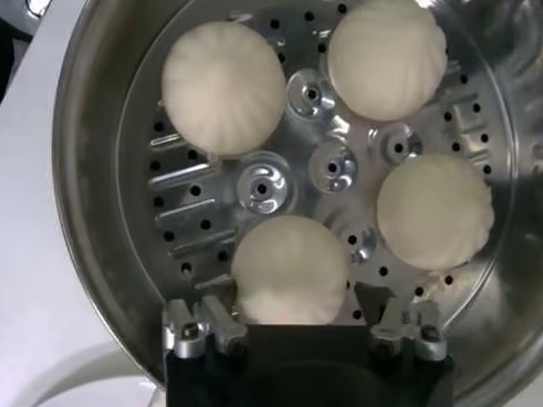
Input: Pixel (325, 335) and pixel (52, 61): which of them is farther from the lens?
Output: Pixel (52, 61)
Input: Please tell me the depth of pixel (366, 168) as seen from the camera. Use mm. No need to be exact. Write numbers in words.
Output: Two hundred forty millimetres
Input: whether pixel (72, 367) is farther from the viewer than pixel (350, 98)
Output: Yep
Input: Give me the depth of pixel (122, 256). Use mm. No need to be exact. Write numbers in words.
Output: Two hundred seventeen millimetres
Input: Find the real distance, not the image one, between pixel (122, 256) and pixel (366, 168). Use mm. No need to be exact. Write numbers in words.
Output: One hundred sixty-three millimetres
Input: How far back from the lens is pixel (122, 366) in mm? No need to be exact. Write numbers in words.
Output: Three hundred sixty-nine millimetres
